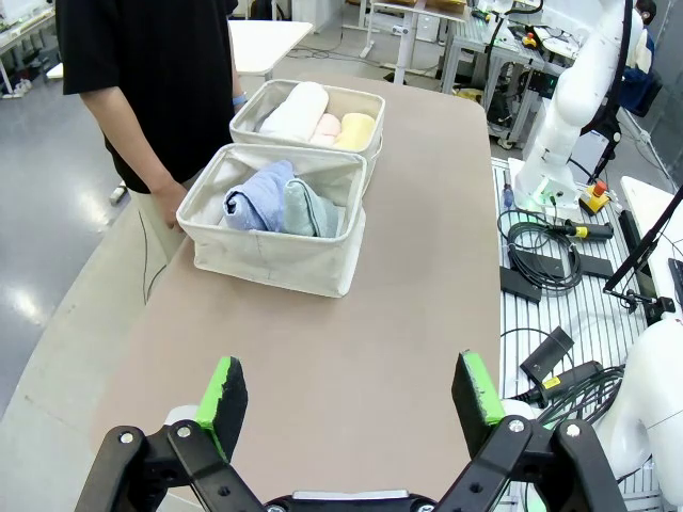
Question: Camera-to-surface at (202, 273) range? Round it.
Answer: 65 centimeters

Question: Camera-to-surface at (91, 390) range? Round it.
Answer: 130 centimeters

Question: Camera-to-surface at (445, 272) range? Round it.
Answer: 68 centimeters

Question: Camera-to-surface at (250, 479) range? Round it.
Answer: 45 centimeters

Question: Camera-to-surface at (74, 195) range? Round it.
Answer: 201 centimeters

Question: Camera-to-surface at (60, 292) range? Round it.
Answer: 159 centimeters

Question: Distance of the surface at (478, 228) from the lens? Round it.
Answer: 76 centimeters

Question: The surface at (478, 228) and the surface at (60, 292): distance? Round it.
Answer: 190 centimeters

